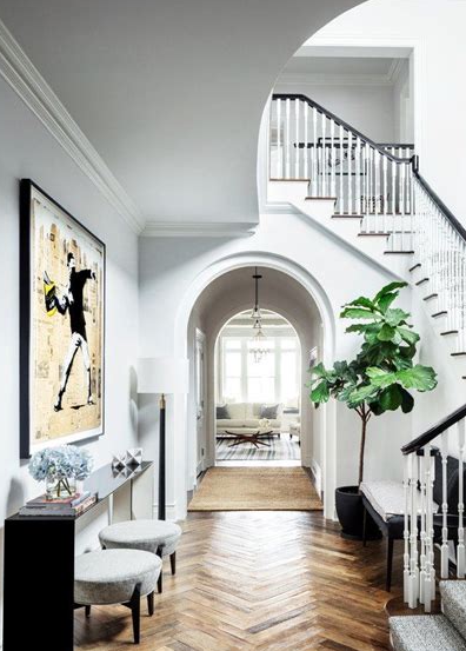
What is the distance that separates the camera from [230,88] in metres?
3.42

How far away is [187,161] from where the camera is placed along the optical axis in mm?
4504

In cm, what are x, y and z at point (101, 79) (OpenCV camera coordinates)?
(-66, -123, 331)

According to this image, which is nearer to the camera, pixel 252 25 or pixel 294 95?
pixel 252 25

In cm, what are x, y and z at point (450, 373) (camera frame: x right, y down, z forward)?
(171, 38, 516)

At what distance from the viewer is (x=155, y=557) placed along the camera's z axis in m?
3.51

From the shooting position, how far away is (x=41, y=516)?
9.70ft

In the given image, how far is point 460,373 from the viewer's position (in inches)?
192

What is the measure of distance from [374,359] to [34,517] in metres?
3.29

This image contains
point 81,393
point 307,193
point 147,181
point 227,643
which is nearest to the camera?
point 227,643

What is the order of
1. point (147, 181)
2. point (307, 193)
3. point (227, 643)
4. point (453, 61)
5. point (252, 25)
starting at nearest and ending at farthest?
point (252, 25) < point (227, 643) < point (147, 181) < point (307, 193) < point (453, 61)

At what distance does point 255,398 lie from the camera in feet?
52.6

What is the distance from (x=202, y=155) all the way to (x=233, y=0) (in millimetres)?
1776

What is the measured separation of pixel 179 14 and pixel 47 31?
592 mm

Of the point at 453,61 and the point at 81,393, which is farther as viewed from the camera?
the point at 453,61

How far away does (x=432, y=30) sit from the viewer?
783 centimetres

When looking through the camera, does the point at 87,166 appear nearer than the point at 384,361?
Yes

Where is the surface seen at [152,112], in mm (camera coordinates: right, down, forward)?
(-453, -1199, 3709)

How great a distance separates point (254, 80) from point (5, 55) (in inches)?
46.8

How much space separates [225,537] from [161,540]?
1.75 metres

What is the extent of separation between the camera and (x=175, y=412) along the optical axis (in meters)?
6.20

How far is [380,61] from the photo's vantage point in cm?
905

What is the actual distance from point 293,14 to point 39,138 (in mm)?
1551
